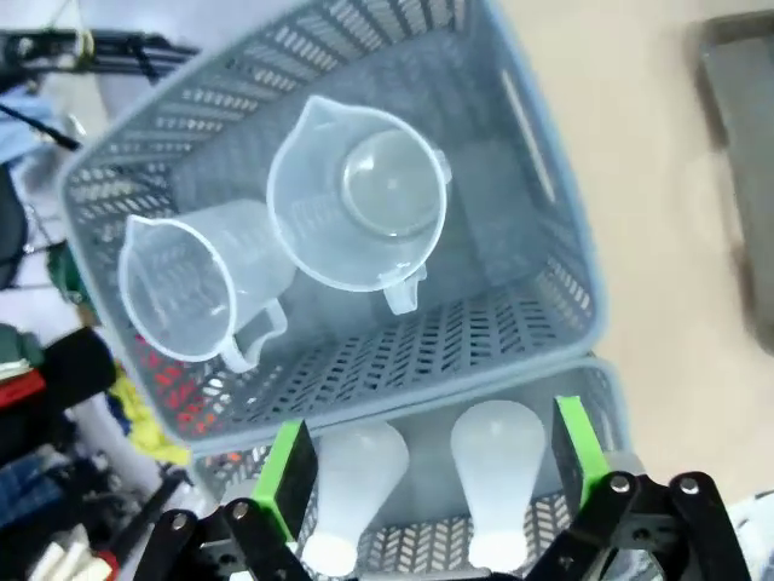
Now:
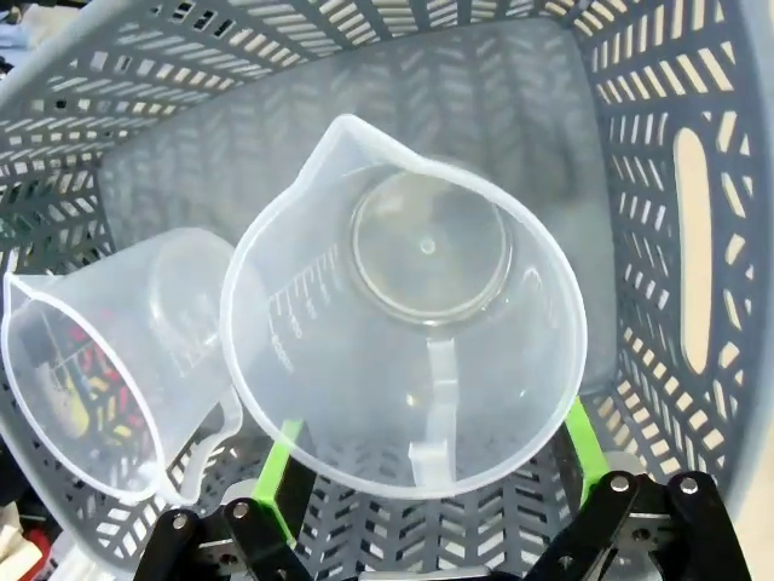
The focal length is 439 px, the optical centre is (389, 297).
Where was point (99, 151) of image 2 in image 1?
[170, 163]
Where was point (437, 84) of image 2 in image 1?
[381, 84]
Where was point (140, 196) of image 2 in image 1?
[202, 188]
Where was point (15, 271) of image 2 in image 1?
[122, 237]
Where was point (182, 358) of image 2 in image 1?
[245, 257]
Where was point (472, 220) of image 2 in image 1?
[418, 163]
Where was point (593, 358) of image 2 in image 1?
[525, 246]
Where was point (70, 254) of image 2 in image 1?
hidden
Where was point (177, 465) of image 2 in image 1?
[242, 348]
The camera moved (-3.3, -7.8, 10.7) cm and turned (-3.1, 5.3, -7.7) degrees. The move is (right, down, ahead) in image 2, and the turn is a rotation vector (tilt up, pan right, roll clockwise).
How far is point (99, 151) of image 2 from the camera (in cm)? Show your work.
Match in image 1: (170, 163)
Lens distortion: too large to triangulate
Estimated depth ≈ 21.4 cm
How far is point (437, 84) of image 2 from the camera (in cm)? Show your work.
Match in image 1: (381, 84)
Lens distortion: too large to triangulate
Estimated depth ≈ 18.6 cm
